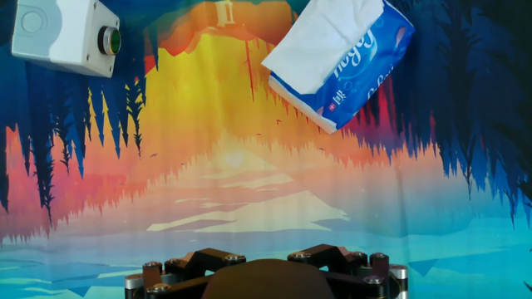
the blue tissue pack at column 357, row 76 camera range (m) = 0.403
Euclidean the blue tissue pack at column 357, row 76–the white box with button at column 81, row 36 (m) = 0.280
